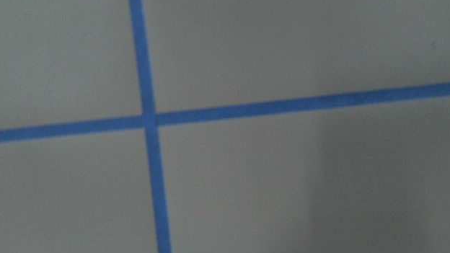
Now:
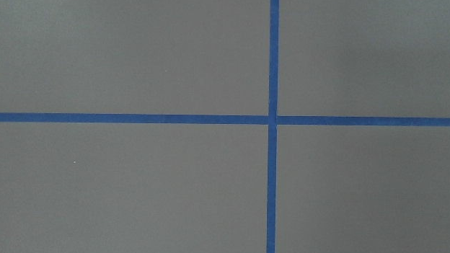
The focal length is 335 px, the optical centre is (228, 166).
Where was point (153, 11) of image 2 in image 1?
out of view
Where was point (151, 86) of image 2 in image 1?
out of view
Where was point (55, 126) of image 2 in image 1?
out of view
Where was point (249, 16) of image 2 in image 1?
out of view
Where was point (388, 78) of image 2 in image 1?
out of view
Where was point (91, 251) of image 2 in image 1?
out of view
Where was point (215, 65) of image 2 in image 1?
out of view
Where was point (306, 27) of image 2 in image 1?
out of view
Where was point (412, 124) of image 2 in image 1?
out of view
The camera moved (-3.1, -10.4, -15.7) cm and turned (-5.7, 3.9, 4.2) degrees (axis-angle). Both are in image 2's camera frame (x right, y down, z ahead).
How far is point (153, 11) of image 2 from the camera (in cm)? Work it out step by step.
In image 1: out of view, so can't triangulate
Estimated depth ~ 37.2 cm
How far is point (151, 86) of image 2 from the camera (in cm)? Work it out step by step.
In image 1: out of view, so can't triangulate
Estimated depth ~ 37.6 cm
